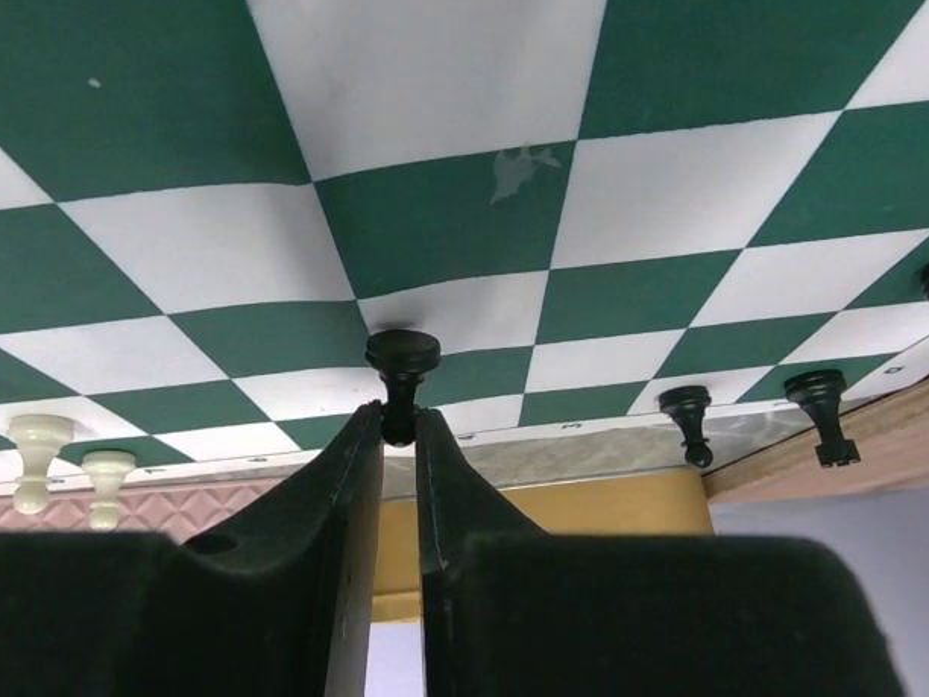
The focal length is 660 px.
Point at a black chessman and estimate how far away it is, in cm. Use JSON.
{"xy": [814, 389], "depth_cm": 19.9}
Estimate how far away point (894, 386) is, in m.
0.22
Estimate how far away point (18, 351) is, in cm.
13.5
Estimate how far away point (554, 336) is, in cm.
15.4
